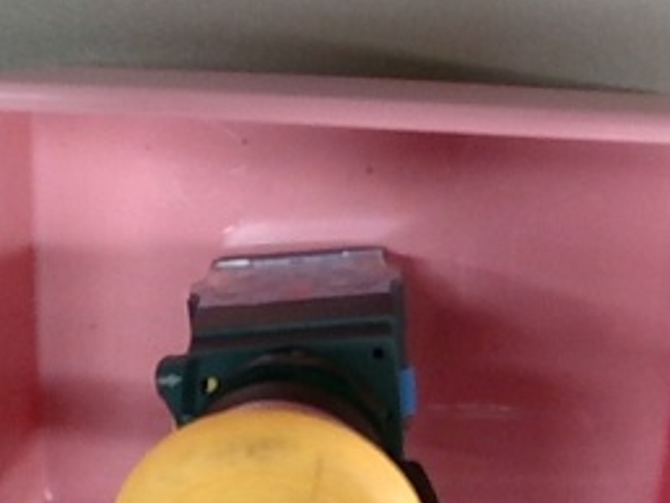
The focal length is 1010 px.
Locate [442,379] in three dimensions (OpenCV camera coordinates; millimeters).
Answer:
(22, 25, 204)

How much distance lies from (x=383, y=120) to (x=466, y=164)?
0.218 feet

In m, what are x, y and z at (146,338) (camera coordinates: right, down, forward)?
(-0.037, 0.017, 0.202)

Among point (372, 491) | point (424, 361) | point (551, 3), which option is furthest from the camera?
point (424, 361)

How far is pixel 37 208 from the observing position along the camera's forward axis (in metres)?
0.20

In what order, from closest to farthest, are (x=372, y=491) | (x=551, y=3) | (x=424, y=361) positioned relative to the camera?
(x=372, y=491)
(x=551, y=3)
(x=424, y=361)

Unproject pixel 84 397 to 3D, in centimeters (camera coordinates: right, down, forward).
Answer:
(-5.0, 2.9, 20.7)

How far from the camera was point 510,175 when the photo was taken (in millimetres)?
191

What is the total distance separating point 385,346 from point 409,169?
0.05 meters

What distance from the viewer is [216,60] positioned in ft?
0.62

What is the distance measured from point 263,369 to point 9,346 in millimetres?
65

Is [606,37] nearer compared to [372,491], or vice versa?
[372,491]

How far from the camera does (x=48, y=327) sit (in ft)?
0.67

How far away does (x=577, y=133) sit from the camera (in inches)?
4.91

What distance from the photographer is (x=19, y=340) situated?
0.635 ft

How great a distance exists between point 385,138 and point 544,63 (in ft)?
0.11

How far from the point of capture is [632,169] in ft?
0.62

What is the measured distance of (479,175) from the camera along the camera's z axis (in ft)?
0.63

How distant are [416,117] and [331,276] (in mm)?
59

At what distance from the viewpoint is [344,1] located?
18.4cm

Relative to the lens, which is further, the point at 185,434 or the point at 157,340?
the point at 157,340

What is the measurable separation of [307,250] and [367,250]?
12 mm

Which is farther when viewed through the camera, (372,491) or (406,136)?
(406,136)
